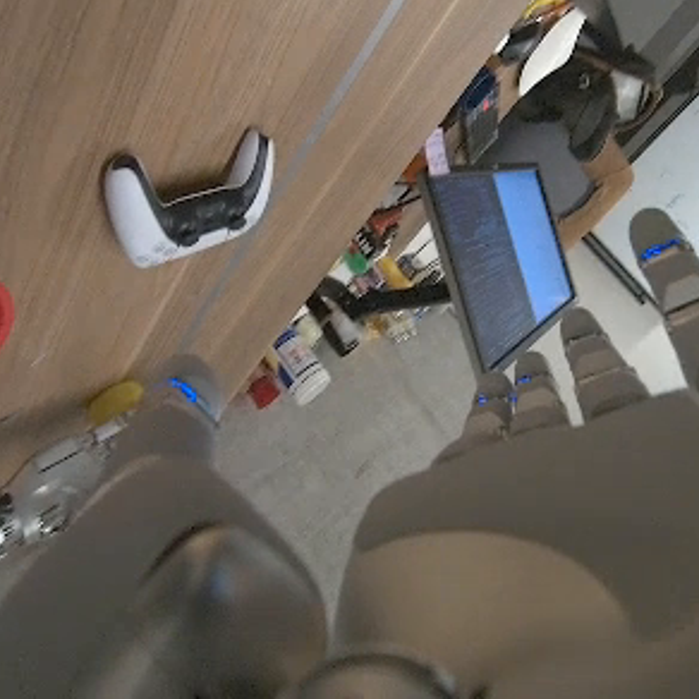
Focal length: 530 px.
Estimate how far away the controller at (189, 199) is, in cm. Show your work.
Physical size ≈ 14.8 cm
Edges: (109, 215), (271, 184)
Size in the image = √((271 − 109)² + (215 − 184)²) = 165 px
Distance = focal length × physical size / size in the image = 530 × 14.8 / 165 = 47.5 cm
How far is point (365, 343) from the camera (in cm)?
206.2
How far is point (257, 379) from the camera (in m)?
1.466
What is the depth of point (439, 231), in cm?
93.6
